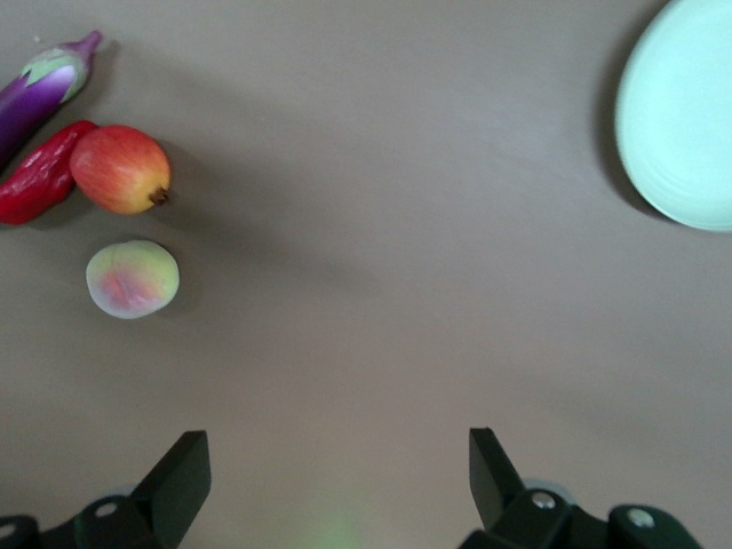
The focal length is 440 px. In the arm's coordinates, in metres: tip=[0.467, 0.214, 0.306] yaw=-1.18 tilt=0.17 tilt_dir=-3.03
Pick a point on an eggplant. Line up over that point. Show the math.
Eggplant: pixel (57, 73)
Going straight down, the gripper lands at: (369, 253)
Offset right in the image: about -0.275 m
Offset up in the image: about 0.171 m
Image right, in the arm's axes = (cos(yaw), sin(yaw)) = (cos(-1.18), sin(-1.18)) = (0.381, -0.925)
Image up, in the arm's axes = (-sin(yaw), cos(yaw)) = (0.925, 0.381)
Move = offset right * image right + offset up * image up = -0.275 * (0.381, -0.925) + 0.171 * (0.925, 0.381) = (0.053, 0.320) m
Target = tip + move = (0.467, 0.214) + (0.053, 0.320) = (0.520, 0.534) m
Length of the move = sqrt(0.053^2 + 0.320^2) = 0.324 m
Lined up before the move (within 0.02 m)? 0.324 >= 0.02, so no
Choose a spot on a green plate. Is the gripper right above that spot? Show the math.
Green plate: pixel (675, 94)
Going straight down, the gripper lands at: (369, 253)
Offset right in the image: about 0.279 m
Offset up in the image: about 0.150 m
Image right, in the arm's axes = (cos(yaw), sin(yaw)) = (cos(-1.18), sin(-1.18)) = (0.381, -0.925)
Image up, in the arm's axes = (-sin(yaw), cos(yaw)) = (0.925, 0.381)
Move = offset right * image right + offset up * image up = 0.279 * (0.381, -0.925) + 0.150 * (0.925, 0.381) = (0.245, -0.201) m
Target = tip + move = (0.467, 0.214) + (0.245, -0.201) = (0.712, 0.013) m
Length of the move = sqrt(0.245^2 + (-0.201)^2) = 0.317 m
Lined up (within 0.02 m)? 0.317 >= 0.02, so no
